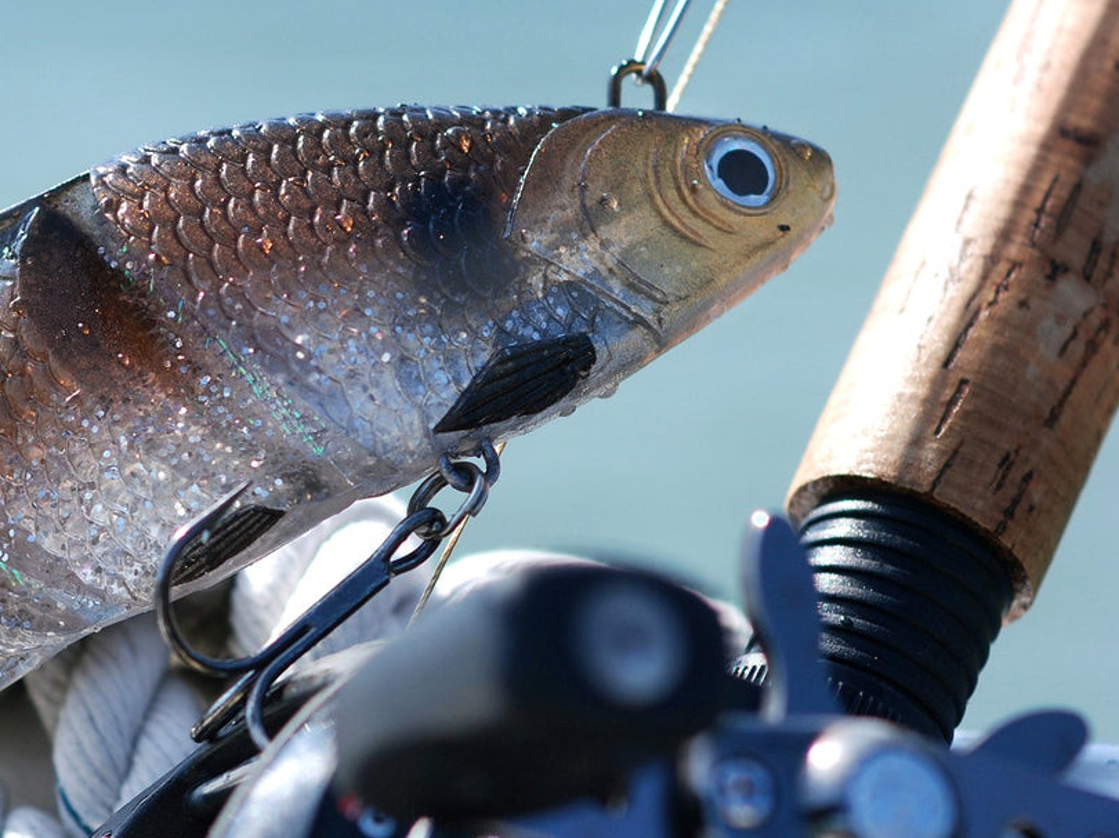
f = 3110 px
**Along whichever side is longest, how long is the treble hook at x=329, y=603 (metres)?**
0.039 metres

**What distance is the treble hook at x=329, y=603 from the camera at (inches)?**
13.2 inches

